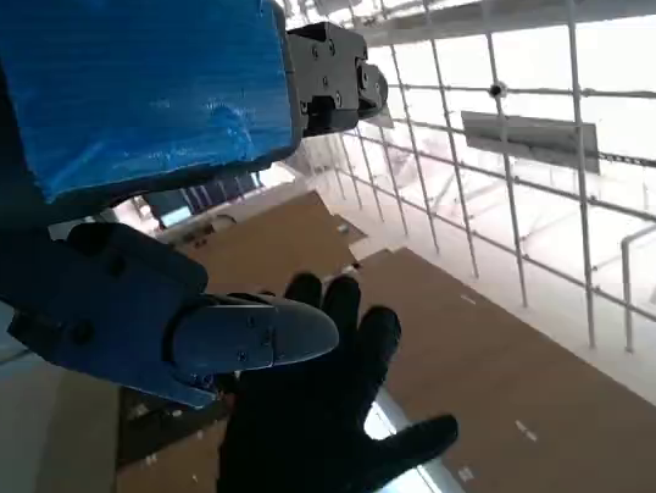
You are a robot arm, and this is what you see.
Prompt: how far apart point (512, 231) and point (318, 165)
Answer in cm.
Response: 275.5 centimeters

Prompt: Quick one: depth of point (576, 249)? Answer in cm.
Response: 309.7 centimeters

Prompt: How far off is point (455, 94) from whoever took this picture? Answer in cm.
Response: 355.1 centimeters

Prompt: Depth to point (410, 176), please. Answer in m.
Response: 4.555 meters

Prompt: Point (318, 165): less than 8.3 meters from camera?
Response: yes

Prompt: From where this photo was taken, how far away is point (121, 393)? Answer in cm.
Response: 313.3 centimeters

